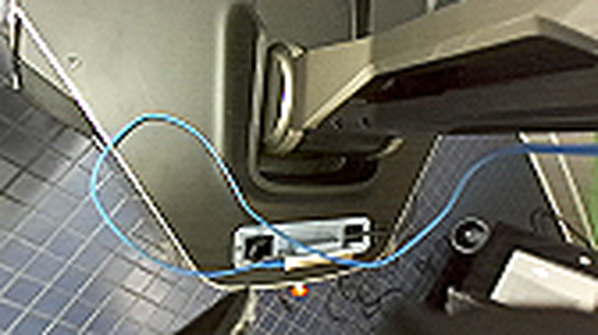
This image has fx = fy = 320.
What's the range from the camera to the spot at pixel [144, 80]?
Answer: 34 cm
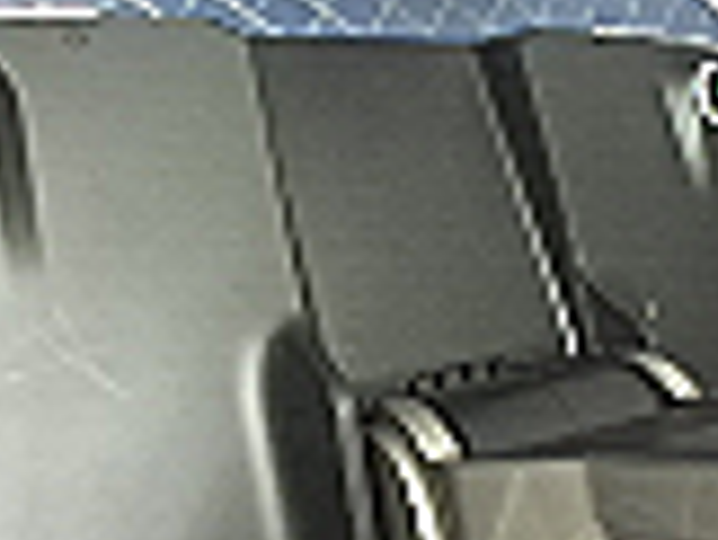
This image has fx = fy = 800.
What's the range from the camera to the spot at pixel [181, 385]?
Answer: 43 cm
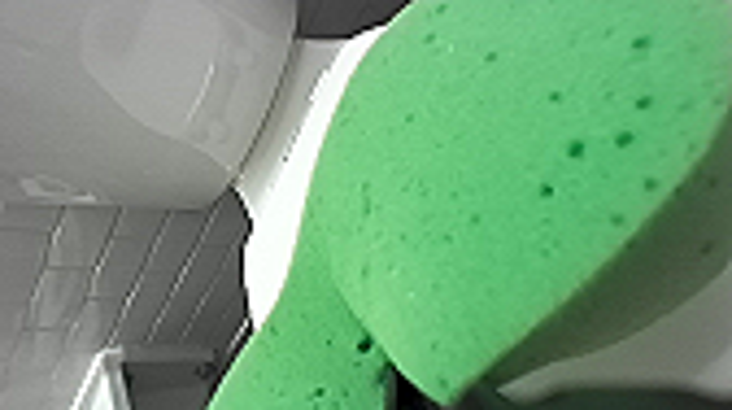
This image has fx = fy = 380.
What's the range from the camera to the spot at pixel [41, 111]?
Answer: 34 cm
